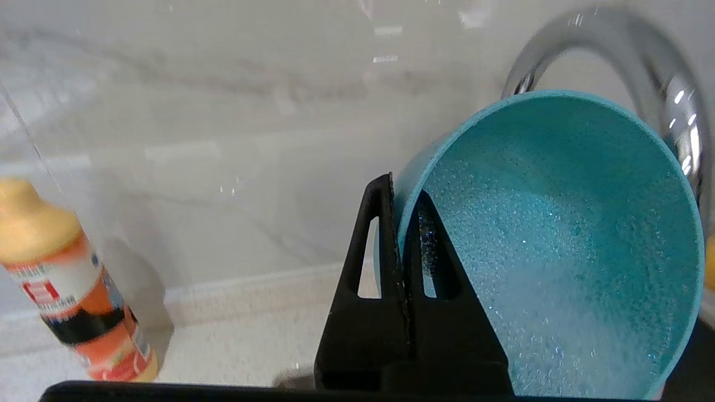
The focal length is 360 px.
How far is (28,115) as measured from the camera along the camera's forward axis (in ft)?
1.132

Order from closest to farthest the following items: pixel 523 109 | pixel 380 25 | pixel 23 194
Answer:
pixel 523 109, pixel 23 194, pixel 380 25

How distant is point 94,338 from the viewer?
0.328 metres

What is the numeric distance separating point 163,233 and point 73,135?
13.2 centimetres

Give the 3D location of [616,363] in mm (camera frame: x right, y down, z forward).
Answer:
(107, 66, 149)

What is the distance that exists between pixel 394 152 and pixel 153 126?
0.255m

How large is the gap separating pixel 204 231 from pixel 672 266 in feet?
1.368

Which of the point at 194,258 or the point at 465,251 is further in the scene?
the point at 194,258

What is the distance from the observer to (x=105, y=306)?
0.330 m

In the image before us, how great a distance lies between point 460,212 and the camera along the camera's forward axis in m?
0.175

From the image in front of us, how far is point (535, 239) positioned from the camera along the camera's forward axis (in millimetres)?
180

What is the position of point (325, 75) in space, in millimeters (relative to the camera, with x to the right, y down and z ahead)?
(-33, -133, 371)

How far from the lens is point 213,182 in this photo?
1.322ft

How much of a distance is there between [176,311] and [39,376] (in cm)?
15.3

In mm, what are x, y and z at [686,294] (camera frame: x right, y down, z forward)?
(131, 35, 143)

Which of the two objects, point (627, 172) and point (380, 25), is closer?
point (627, 172)

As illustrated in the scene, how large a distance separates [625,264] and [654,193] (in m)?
0.034

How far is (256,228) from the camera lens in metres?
0.435

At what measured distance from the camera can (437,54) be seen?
380mm

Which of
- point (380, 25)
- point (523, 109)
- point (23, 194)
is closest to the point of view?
point (523, 109)

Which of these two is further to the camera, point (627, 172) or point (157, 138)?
point (157, 138)

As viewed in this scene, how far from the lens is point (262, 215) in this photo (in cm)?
42.9

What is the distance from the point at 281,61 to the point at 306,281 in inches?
10.44
